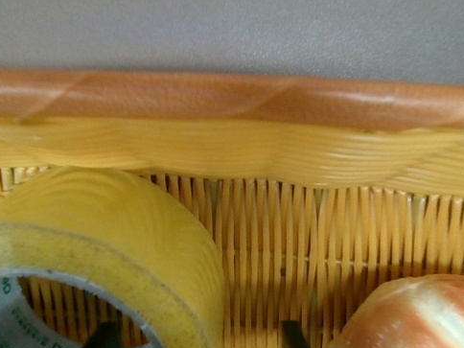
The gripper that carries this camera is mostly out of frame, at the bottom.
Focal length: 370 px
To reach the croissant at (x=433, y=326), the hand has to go right.
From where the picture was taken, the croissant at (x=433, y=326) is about 13.4 cm away.
